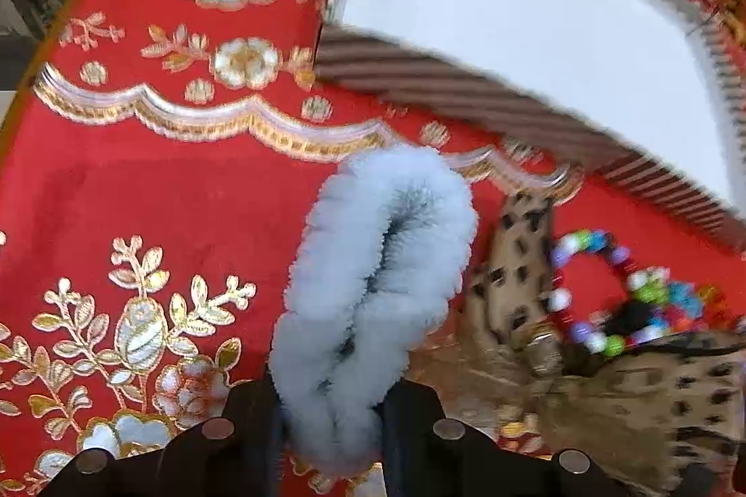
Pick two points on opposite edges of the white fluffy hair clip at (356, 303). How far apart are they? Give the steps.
Real size ≈ 4.0 cm
Opposite edges: (289, 282), (434, 329)
Size in pixels = sqrt((434 - 289)^2 + (329 - 282)^2) = 152 px
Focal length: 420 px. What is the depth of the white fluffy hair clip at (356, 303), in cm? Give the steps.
Distance from the camera = focal length * real size / size in pixels = 420 * 4.0 / 152 = 11.1 cm
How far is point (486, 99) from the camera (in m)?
0.15
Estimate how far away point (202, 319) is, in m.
0.14
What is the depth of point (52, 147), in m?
0.14
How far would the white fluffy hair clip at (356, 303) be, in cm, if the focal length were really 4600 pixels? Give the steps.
Distance from the camera = focal length * real size / size in pixels = 4600 * 4.0 / 152 = 121.1 cm
